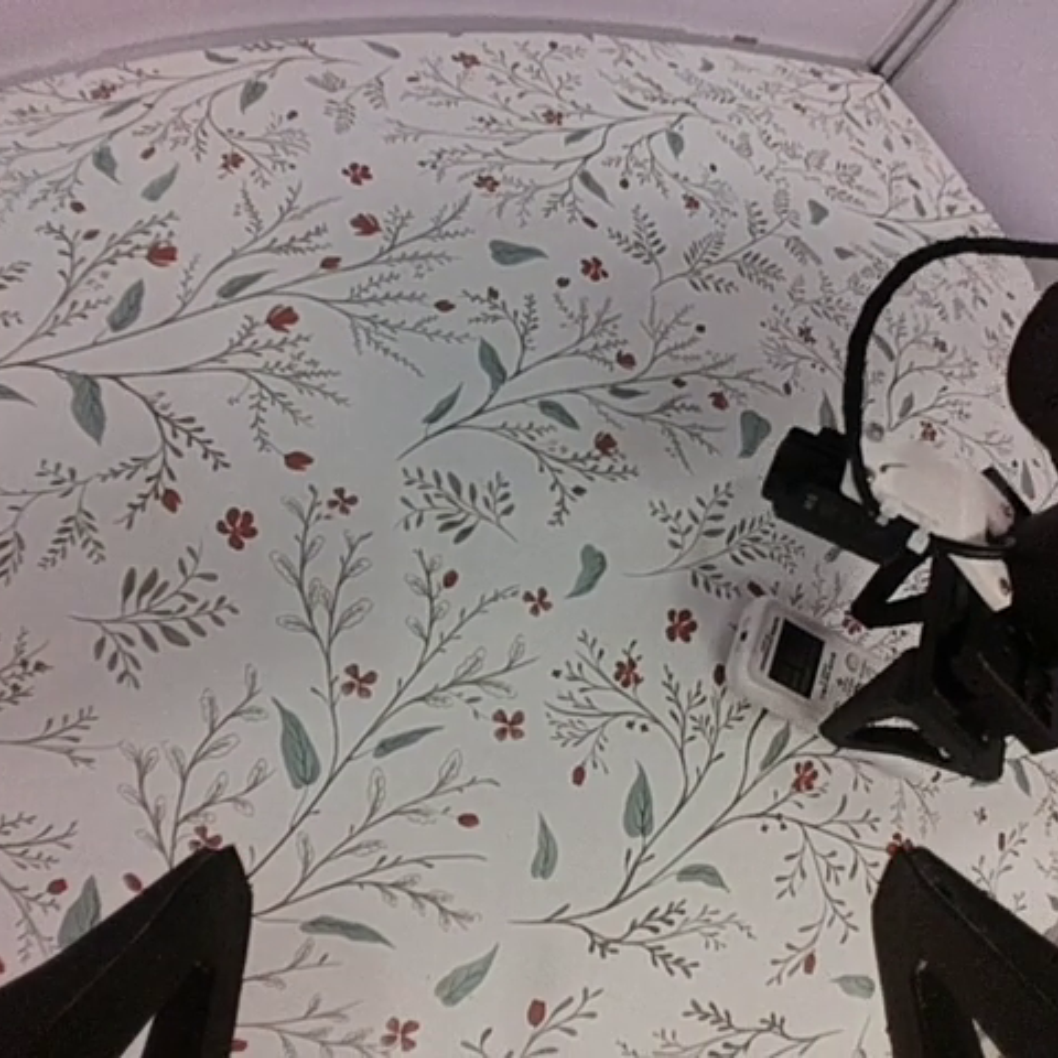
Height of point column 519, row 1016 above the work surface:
0.0 centimeters
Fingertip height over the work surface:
19.5 centimeters
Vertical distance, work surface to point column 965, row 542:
13.9 centimeters
